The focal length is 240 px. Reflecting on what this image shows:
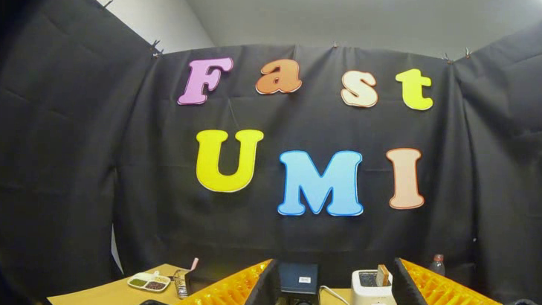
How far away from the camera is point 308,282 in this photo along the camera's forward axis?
512mm

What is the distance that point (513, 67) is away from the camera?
1.974ft

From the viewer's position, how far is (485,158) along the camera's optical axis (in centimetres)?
72.3

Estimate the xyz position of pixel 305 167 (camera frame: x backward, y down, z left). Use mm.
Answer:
(-1037, 71, -145)

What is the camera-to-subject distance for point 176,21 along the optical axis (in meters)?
1.833

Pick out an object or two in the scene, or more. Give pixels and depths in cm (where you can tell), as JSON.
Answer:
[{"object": "dish", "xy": [149, 281]}, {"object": "toaster oven", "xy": [294, 301], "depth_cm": 45.2}]

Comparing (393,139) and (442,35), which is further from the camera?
(442,35)

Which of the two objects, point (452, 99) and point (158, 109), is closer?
point (452, 99)

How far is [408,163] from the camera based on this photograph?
955mm

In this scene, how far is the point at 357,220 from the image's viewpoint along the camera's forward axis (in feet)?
3.055

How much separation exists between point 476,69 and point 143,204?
187.9cm

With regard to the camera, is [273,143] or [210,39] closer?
[273,143]

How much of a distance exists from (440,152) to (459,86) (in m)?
0.476

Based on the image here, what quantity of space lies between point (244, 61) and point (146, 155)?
0.779m

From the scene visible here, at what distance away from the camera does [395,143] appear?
100.1 cm

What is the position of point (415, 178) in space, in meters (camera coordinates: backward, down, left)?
(-0.927, 0.129, -0.630)

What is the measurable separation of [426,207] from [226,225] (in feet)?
2.938

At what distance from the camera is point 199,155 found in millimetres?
1142
